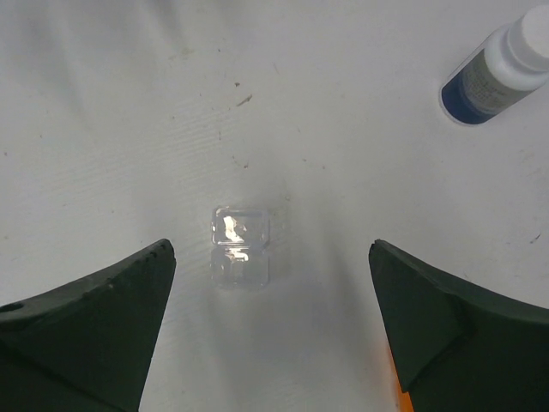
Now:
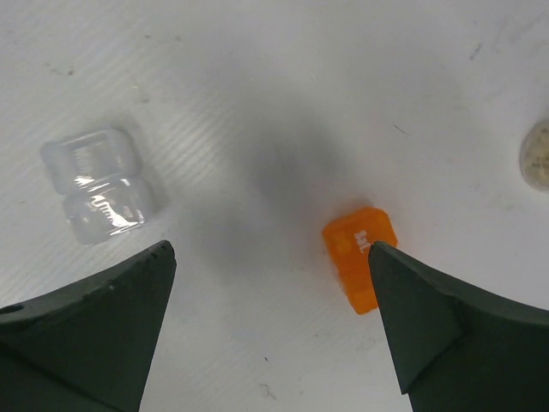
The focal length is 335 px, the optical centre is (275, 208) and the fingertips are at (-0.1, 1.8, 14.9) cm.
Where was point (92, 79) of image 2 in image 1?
[260, 174]
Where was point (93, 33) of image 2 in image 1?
[270, 147]
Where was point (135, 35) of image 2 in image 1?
[296, 156]
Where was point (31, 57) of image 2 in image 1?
[225, 150]
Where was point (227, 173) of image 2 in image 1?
[324, 268]
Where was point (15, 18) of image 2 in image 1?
[226, 126]
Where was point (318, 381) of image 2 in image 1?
out of view
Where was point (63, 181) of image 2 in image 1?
[219, 235]
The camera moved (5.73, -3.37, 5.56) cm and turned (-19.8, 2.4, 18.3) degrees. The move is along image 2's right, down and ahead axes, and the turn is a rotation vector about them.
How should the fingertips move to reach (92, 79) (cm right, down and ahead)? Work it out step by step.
In image 1: (260, 174)
Lens distortion: small
Corrected for the turn = (260, 174) rotated by (19.8, -2.4, -18.3) degrees = (213, 59)
Disparity in x = 213 − 92 = 121 px
Pixels from centre = 213 − 275 = -62 px
Depth = (focal length × move right − pixels from centre × move ahead) / disparity = (335 × 5.73 − (-62) × 5.56) / 121 = (1919.55 − (-344.72)) / 121 = 2264.27 / 121 = 18.7 cm
Right of the camera ≈ -10.4 cm
Down from the camera ≈ -7.3 cm
Offset = (right, down, depth) − fingertips = (-10.4, -7.3, 18.7) − (-0.1, 1.8, 14.9) = (-10.3, -9.1, 3.8) cm
Would the fingertips close on that exact spot? no
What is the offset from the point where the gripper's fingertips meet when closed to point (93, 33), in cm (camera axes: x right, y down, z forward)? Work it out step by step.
In image 1: (270, 147)
Lens distortion: small
Corrected for the turn = (270, 147) rotated by (19.8, -2.4, -18.3) degrees = (213, 24)
Disparity in x = 213 − 93 = 120 px
Pixels from centre = 213 − 275 = -62 px
Depth = (focal length × move right − pixels from centre × move ahead) / disparity = (335 × 5.73 − (-62) × 5.56) / 120 = (1919.55 − (-344.72)) / 120 = 2264.27 / 120 = 18.9 cm
Right of the camera ≈ -10.5 cm
Down from the camera ≈ -10.0 cm
Offset = (right, down, depth) − fingertips = (-10.5, -10.0, 18.9) − (-0.1, 1.8, 14.9) = (-10.4, -11.8, 4.0) cm
Would the fingertips close on that exact spot? no
